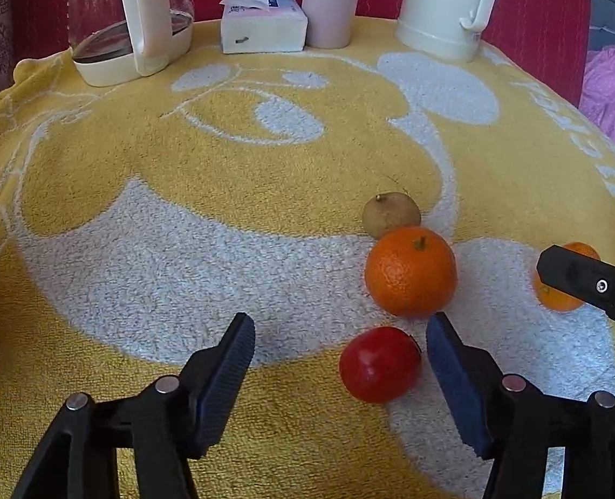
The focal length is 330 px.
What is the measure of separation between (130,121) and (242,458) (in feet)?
0.777

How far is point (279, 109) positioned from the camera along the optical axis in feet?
0.761

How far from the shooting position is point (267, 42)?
307 millimetres

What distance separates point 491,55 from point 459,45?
0.110 metres

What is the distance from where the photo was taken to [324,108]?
238mm

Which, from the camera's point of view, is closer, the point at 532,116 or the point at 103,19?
the point at 103,19

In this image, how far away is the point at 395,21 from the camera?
16.85 inches

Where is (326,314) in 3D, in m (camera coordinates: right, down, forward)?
(0.008, 0.028, 0.142)

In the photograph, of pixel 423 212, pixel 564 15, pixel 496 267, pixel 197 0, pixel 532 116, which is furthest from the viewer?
pixel 564 15

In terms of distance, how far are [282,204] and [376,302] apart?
3.02 inches

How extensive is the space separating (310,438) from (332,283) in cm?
7.0

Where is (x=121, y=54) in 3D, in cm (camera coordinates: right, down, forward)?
(-19.2, -18.9, 25.1)

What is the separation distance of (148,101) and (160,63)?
76 mm

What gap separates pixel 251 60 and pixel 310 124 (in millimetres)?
140

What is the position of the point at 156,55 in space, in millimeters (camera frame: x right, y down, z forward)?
(-145, -176, 246)

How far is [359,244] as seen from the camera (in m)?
0.166

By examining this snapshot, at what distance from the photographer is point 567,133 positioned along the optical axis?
0.893 ft

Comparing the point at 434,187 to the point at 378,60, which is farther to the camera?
the point at 378,60

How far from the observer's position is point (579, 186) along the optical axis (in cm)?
21.3

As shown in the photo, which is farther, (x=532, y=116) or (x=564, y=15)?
(x=564, y=15)

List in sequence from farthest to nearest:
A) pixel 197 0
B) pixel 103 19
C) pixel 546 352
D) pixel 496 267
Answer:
pixel 197 0 > pixel 103 19 > pixel 496 267 > pixel 546 352

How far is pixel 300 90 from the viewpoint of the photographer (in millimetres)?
247

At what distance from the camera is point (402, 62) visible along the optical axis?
1.029 ft
